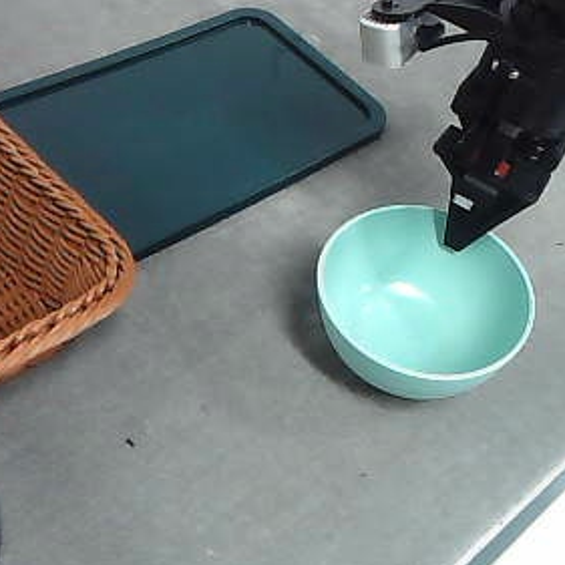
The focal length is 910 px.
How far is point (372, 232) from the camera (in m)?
0.522
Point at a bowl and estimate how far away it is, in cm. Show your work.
Pixel: (427, 318)
Edge pixels: (319, 257), (517, 349)
Span in the image = sqrt((517 - 319)**2 + (349 - 257)**2) = 218 px
True span ~ 11.9 cm
Depth = focal length * true span / span in the image = 910 * 11.9 / 218 = 49.7 cm
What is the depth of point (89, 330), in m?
0.505
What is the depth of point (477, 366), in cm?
50.9
